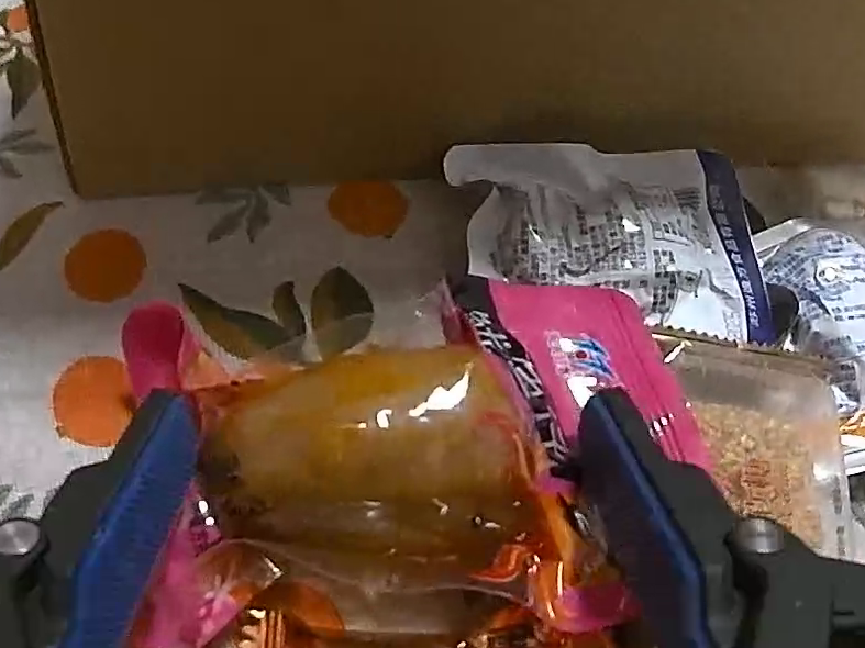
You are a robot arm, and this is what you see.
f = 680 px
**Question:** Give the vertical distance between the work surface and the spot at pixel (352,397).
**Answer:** It's 29 mm up.

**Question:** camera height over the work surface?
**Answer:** The camera is at 127 mm.

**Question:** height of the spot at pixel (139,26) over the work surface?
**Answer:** Its height is 52 mm.

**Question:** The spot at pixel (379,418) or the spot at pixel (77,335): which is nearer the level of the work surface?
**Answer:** The spot at pixel (77,335) is lower.

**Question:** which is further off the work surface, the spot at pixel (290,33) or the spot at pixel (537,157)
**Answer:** The spot at pixel (290,33) is higher.

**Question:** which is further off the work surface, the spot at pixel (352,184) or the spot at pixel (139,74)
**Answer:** It's the spot at pixel (139,74).

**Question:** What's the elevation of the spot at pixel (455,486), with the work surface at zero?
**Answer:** Its height is 30 mm.

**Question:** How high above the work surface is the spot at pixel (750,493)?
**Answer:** It's 20 mm up.

